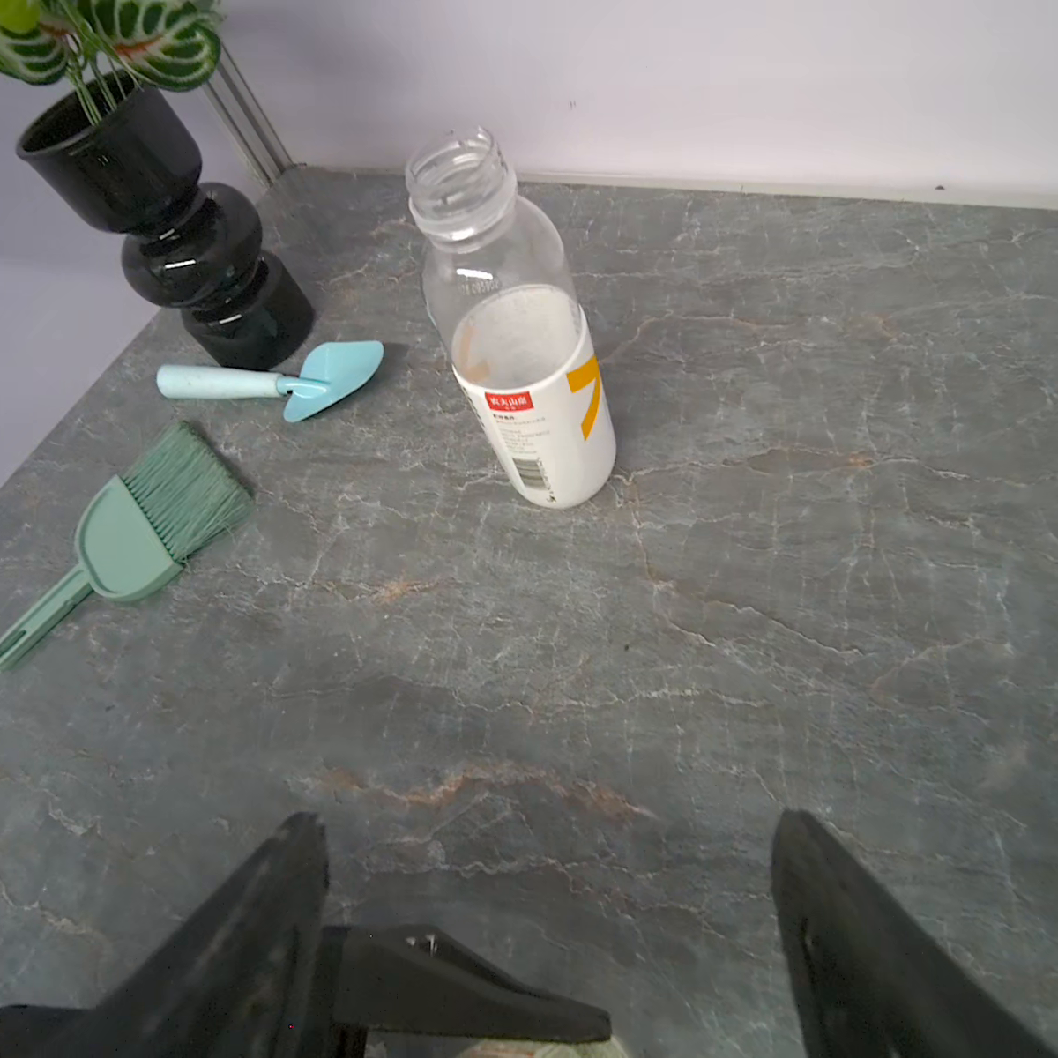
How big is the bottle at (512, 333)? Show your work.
Real size ≈ 17.8 cm
Edge pixels: (449, 133), (567, 506)
Size in the image = sqrt((567 - 449)^2 + (506 - 133)^2) = 391 px
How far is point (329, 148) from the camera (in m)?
0.636
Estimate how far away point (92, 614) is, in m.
0.408
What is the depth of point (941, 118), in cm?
37.6
